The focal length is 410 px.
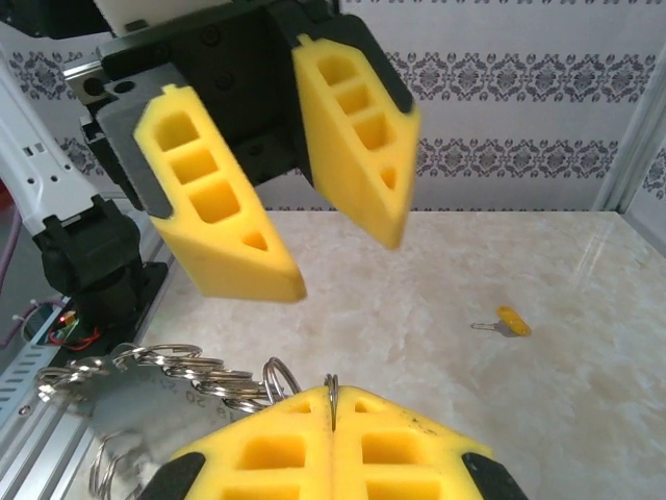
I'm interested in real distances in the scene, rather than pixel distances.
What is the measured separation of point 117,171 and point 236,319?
37.4 centimetres

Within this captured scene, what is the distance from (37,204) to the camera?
0.37m

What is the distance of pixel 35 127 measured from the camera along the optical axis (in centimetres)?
37.6

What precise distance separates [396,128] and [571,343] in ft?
1.48

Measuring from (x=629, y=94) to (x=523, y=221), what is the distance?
0.26 m

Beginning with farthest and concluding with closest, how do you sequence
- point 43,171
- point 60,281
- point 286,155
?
point 60,281, point 43,171, point 286,155

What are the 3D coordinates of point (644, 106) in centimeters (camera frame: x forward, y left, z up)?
(64.7, -49.7, 23.6)

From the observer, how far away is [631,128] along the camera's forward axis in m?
0.67

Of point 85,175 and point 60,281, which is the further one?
point 85,175

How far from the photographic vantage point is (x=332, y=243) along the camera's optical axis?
0.62 meters

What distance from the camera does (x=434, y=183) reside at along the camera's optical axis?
0.74 metres

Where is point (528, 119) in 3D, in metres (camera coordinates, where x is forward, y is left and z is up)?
(0.668, -0.320, 0.222)

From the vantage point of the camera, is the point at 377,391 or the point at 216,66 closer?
the point at 216,66

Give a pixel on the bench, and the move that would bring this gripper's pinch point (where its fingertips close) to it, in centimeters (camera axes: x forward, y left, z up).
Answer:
(437, 297), offset (43.3, -13.3, -2.0)

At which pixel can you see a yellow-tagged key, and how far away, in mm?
(509, 320), 488 mm

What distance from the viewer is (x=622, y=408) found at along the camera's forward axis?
0.40 metres

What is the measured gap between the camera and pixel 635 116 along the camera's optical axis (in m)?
0.66

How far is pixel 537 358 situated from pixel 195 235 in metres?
0.45

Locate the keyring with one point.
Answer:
(331,391)

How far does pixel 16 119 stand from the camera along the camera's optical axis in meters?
0.36
